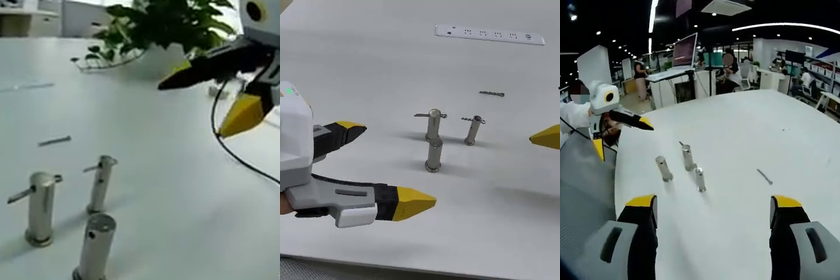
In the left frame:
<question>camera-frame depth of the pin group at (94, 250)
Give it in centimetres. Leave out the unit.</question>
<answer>18.3</answer>
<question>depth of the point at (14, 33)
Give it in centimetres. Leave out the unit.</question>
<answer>304.2</answer>
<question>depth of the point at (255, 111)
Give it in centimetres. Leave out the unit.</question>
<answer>23.1</answer>
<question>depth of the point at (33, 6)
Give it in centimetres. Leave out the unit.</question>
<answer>330.7</answer>
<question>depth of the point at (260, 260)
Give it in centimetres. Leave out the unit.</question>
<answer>27.6</answer>
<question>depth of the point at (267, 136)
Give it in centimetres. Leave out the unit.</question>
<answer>67.6</answer>
